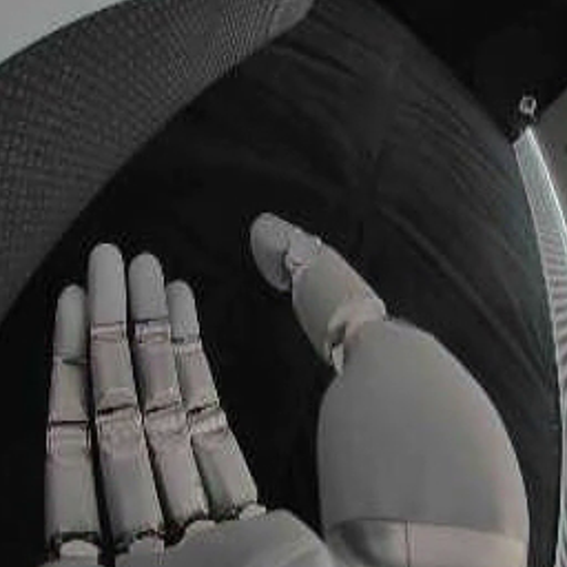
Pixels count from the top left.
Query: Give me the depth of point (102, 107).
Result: 0.214 metres.
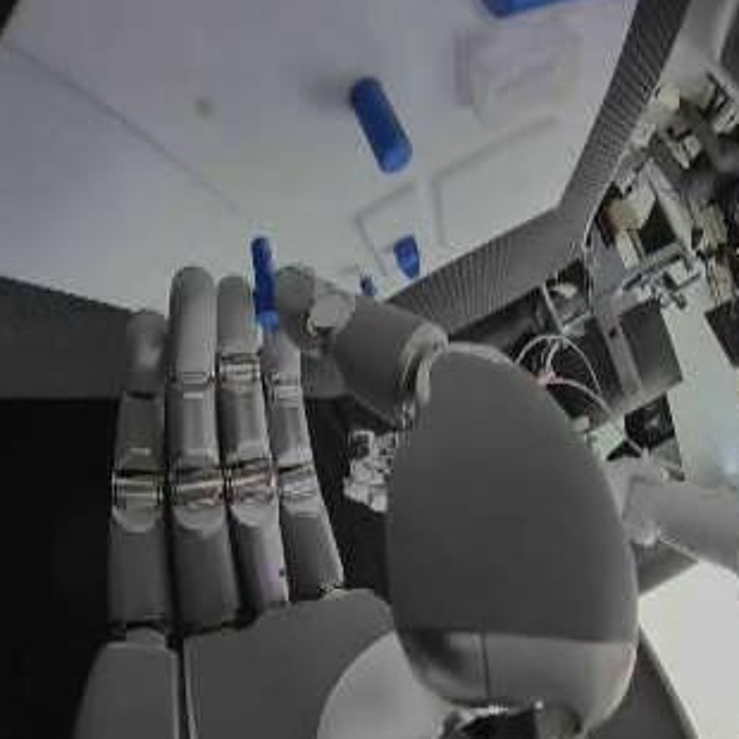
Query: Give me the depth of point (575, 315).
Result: 1.290 metres.
